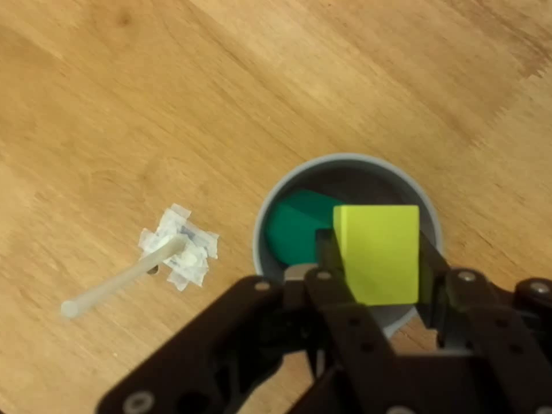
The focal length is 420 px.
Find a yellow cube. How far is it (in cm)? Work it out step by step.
Position in the image: (380, 259)
Edges: (376, 205), (376, 305)
Span in the image = 305 − 205 = 100 px
Actual span ≈ 3.6 cm
Distance = focal length × actual span ÷ span in the image = 420 × 3.6 ÷ 100 = 15.1 cm
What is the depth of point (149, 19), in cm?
25.2
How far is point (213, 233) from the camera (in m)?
0.261
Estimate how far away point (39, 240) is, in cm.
27.6
